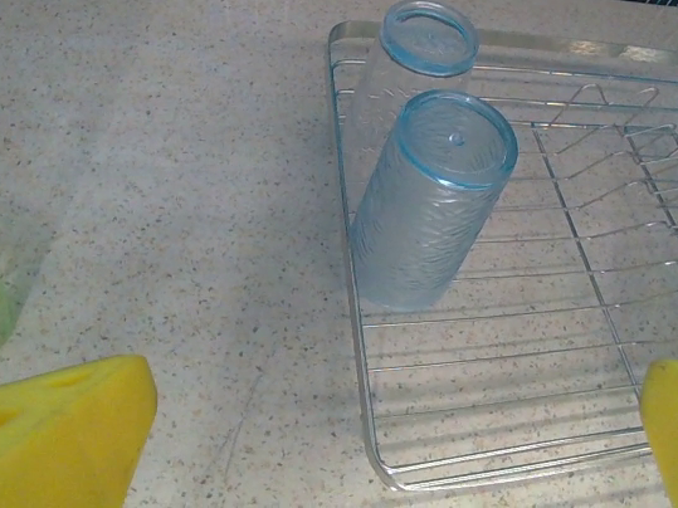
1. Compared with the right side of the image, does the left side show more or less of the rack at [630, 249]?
Less.
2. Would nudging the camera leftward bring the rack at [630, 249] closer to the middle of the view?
No.
